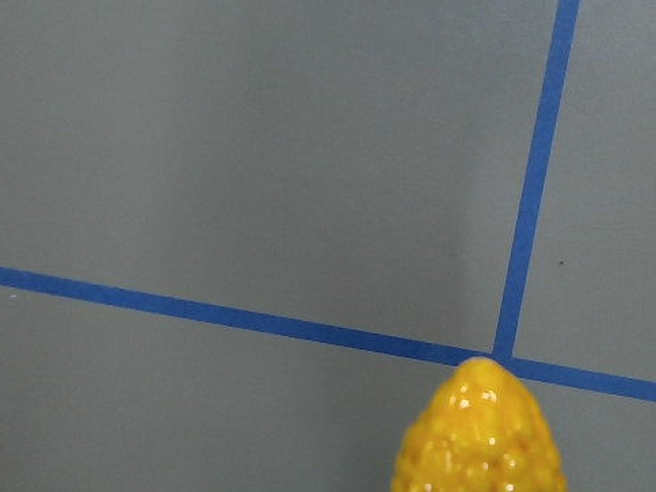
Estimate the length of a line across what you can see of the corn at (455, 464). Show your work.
Real span ~ 4.2 cm
Edge pixels: (396, 464), (560, 464)
Apparent span = 560 - 396 = 164 px
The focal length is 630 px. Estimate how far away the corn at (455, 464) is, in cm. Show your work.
Depth = focal length * real span / apparent span = 630 * 4.2 / 164 = 16.1 cm
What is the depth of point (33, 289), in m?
0.33
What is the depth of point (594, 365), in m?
0.33
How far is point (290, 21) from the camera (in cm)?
31.7
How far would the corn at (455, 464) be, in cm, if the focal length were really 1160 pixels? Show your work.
Depth = focal length * real span / apparent span = 1160 * 4.2 / 164 = 29.7 cm
